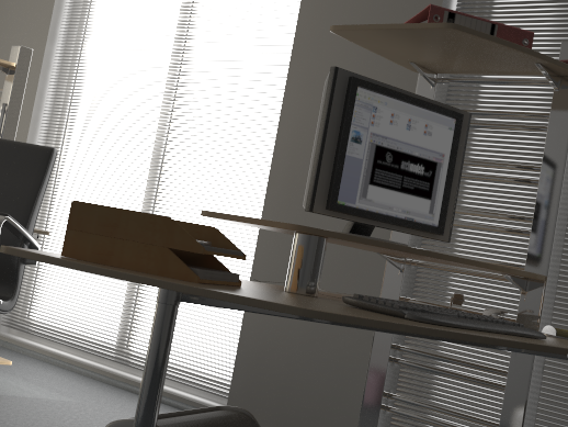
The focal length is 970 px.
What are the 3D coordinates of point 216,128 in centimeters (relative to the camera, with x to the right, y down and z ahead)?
(-34, -43, 496)

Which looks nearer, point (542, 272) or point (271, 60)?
point (542, 272)

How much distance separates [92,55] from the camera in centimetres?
591

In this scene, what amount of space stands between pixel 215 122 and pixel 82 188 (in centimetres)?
104

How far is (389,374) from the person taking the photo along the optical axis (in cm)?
301

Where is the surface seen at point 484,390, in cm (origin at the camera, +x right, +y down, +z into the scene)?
(78, 68, 380)

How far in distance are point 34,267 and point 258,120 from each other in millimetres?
1838

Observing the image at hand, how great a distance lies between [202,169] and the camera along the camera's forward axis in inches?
203

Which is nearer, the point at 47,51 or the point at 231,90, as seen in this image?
the point at 231,90

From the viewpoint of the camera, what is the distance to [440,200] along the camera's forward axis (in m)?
2.70

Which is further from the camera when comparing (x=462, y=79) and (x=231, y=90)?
(x=231, y=90)

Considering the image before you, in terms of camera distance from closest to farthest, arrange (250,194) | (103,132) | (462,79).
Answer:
(462,79) → (250,194) → (103,132)

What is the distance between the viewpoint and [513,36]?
2.66 m

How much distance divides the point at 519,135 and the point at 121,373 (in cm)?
248

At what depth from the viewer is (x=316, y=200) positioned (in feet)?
8.04

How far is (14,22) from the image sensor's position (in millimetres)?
6185

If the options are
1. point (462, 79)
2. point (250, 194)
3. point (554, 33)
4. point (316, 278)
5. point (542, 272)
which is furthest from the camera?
point (250, 194)

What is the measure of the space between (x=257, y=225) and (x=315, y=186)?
198mm

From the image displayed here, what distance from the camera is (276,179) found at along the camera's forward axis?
14.9ft

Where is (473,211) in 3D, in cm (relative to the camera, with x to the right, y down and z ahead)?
(57, -1, 292)

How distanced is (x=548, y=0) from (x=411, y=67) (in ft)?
3.76

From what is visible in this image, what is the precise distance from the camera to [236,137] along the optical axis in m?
5.03

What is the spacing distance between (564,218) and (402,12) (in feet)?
5.74
